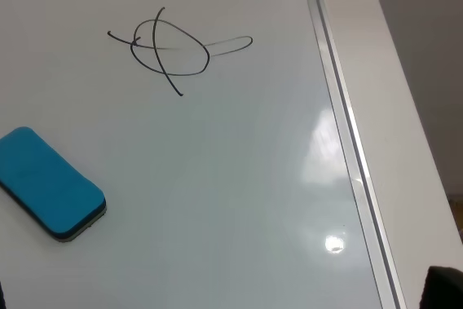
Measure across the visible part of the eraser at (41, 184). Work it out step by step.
Physical size ≈ 5.1 cm
Edge pixels: (20, 206), (65, 160)
Size in pixels = √((65 − 20)² + (206 − 160)²) = 64 px
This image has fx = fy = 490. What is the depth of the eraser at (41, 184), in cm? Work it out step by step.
Depth = focal length × physical size / size in pixels = 490 × 5.1 / 64 = 39.0 cm
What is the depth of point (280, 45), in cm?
52.0
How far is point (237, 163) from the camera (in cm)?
43.7
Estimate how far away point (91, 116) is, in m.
0.454
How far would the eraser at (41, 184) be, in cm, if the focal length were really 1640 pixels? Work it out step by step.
Depth = focal length × physical size / size in pixels = 1640 × 5.1 / 64 = 130.7 cm
